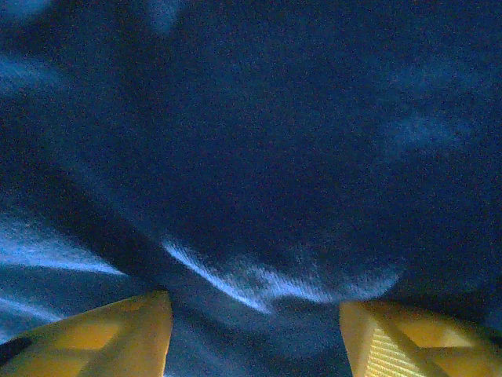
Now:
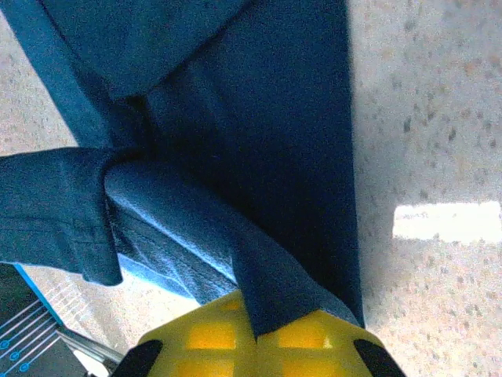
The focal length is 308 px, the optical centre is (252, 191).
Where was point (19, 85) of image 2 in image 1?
out of view
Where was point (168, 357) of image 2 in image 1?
on the gripper
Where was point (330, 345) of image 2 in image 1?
on the gripper
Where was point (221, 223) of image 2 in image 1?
moved
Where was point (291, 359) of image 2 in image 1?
on the gripper
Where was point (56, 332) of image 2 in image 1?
out of view
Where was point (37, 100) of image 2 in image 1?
out of view
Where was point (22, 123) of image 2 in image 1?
out of view
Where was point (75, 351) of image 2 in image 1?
out of view
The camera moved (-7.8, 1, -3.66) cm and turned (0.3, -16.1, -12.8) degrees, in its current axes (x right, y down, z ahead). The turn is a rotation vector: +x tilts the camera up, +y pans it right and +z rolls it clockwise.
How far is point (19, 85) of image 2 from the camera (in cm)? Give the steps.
Match in image 1: out of view, so can't triangulate
Depth ≈ 26.1 cm
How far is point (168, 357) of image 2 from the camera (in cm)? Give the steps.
Match in image 1: it moves with the camera, so can't triangulate
Depth ≈ 5.8 cm
